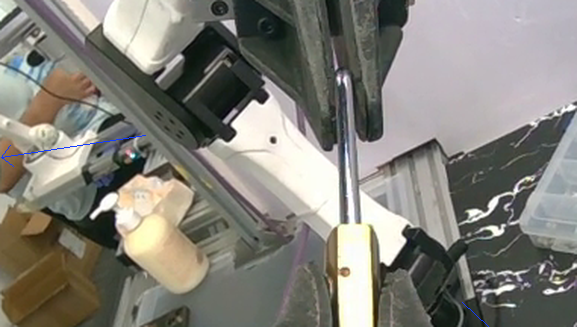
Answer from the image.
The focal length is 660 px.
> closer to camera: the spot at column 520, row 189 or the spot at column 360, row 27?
The spot at column 360, row 27.
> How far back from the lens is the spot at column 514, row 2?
799 mm.
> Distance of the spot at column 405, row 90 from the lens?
887 mm.
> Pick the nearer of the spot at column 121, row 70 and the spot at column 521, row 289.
The spot at column 121, row 70.
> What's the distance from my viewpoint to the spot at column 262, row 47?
220 mm.
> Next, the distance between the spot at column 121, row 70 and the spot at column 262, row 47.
335 mm.
